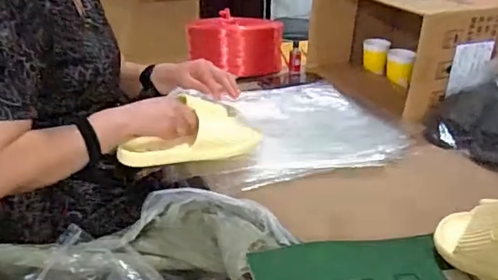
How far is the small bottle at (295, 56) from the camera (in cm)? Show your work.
Edges: (295, 40), (294, 72)
Physical span parallel to the image plane: about 8.8 cm
Apparent span = sqrt((295 - 294)^2 + (72 - 40)^2) = 32 px
Focal length: about 520 px
Depth = focal length * physical span / apparent span = 520 * 8.8 / 32 = 143.0 cm
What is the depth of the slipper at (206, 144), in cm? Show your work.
Edges: (117, 148), (261, 133)
Physical span parallel to the image plane: about 25.5 cm
Apparent span = sqrt((261 - 117)^2 + (148 - 133)^2) = 145 px
Depth = focal length * physical span / apparent span = 520 * 25.5 / 145 = 91.4 cm
